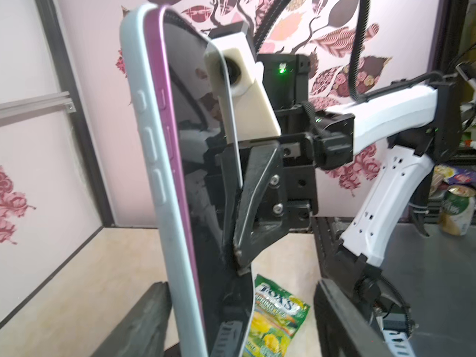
Find the offset of the purple phone at [185, 82] from the fingertip point, expressed in the gripper frame. In cm, please. left by 1.9, up by 6.9, forward by 3.3
how much left or right till im lined up with the pale blue case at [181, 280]
In cm, please. left by 1.9
How far should the fingers shift up or down, in the wrist frame, to be in line with the pale blue case (cm)? up by 1.7
